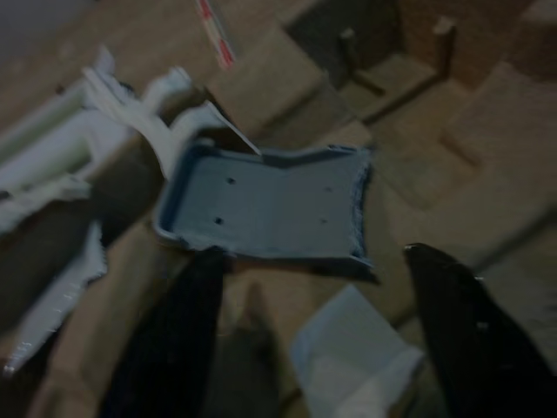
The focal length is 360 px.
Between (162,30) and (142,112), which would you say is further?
(162,30)

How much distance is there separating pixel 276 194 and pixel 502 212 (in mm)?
76

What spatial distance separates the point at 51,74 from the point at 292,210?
360 mm

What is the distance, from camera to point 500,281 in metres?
0.105

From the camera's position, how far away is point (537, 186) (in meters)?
0.110

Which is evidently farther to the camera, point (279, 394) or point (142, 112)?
point (142, 112)

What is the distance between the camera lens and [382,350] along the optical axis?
0.100 m

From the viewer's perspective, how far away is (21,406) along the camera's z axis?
0.493 feet

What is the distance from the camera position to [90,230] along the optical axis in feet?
0.551

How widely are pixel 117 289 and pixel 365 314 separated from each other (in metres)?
0.090

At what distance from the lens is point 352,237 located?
4.53 inches

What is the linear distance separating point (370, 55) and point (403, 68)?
1.8 centimetres

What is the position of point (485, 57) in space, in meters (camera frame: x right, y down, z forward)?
(0.078, -0.059, 0.136)

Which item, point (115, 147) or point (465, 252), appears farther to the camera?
point (115, 147)

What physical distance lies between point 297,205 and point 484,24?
96mm

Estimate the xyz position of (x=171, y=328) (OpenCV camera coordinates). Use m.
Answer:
(-0.024, 0.026, 0.074)

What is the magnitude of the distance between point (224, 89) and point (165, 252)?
0.234 ft

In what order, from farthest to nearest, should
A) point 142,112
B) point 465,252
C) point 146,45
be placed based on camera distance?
point 146,45
point 142,112
point 465,252

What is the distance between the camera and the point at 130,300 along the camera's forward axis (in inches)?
5.16

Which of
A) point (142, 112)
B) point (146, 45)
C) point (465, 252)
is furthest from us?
point (146, 45)

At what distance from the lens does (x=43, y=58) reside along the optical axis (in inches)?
15.49

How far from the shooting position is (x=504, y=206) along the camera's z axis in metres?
0.112

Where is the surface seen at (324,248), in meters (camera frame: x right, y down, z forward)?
(0.013, 0.013, 0.117)
